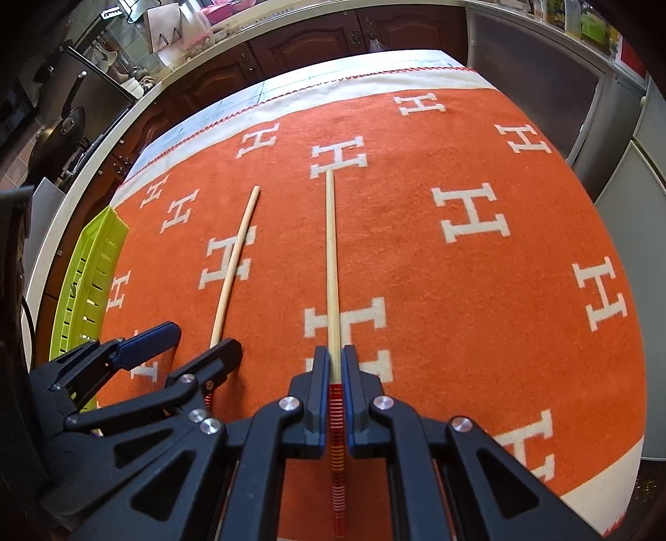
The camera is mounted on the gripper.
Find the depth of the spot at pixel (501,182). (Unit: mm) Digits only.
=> 144
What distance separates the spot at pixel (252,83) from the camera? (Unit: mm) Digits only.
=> 654
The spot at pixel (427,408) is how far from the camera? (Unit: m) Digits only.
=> 0.109
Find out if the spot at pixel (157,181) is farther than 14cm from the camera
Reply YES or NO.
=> YES.
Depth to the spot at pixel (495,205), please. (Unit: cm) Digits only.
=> 13.9
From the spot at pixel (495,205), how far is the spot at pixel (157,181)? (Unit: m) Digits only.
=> 0.405
